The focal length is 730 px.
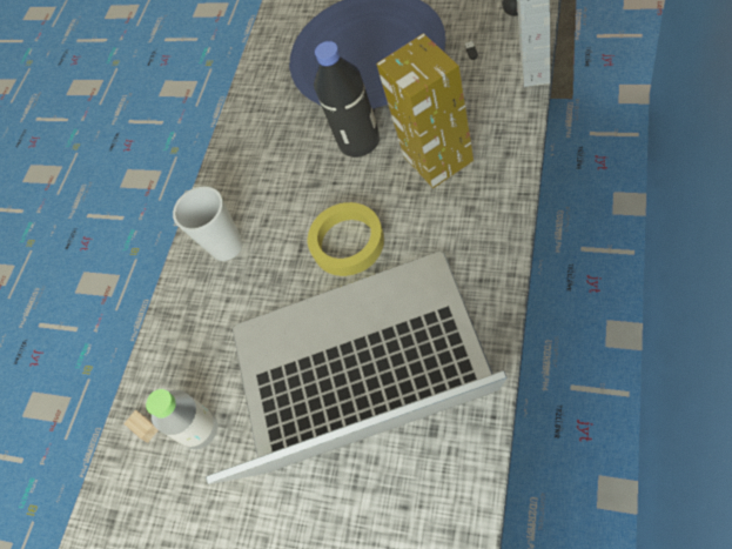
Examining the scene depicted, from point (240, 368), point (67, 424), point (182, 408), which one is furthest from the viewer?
point (67, 424)

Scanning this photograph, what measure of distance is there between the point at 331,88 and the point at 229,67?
135.0 centimetres

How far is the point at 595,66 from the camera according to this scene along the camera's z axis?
6.260 feet

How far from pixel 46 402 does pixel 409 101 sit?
1.343m

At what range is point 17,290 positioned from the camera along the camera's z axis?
1.981m

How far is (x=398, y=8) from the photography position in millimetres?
1202

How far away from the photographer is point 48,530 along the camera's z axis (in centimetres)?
164.2

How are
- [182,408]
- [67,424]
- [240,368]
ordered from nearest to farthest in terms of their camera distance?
[182,408]
[240,368]
[67,424]

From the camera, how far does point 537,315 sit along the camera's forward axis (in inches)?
63.81

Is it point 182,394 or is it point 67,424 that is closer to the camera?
point 182,394

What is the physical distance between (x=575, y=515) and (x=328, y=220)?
0.809 meters

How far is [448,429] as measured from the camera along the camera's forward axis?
86.9 centimetres

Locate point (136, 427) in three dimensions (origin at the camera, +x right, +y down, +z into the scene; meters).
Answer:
(-0.291, 0.194, 0.939)

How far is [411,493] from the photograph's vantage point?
0.845 m

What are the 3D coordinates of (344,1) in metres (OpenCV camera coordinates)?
(-0.036, -0.466, 1.231)

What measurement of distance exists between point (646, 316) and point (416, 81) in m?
0.849

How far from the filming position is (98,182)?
2103 millimetres

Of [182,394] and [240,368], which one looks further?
[240,368]

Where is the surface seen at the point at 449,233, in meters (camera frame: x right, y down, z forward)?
(0.114, -0.056, 0.994)

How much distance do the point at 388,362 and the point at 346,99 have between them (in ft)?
1.173

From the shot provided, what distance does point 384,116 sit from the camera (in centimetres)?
111.5

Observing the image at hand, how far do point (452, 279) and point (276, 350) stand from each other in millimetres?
248
